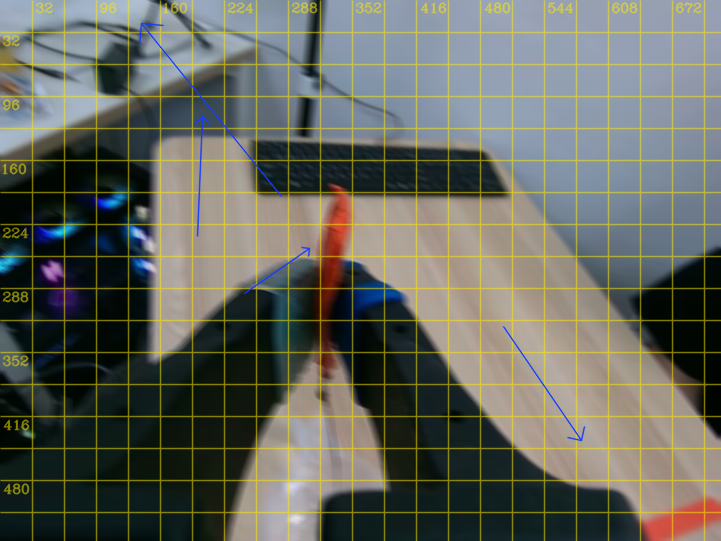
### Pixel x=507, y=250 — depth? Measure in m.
0.652 m

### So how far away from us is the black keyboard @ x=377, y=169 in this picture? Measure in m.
0.699 m

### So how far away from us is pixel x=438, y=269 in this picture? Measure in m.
0.595 m

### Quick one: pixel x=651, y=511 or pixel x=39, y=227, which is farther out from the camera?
pixel x=39, y=227

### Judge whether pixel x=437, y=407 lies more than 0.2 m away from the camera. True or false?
false

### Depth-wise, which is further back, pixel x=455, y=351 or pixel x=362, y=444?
pixel x=455, y=351

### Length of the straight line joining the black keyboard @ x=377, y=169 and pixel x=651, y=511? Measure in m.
0.547 m

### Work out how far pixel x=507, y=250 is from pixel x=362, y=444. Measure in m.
0.371 m

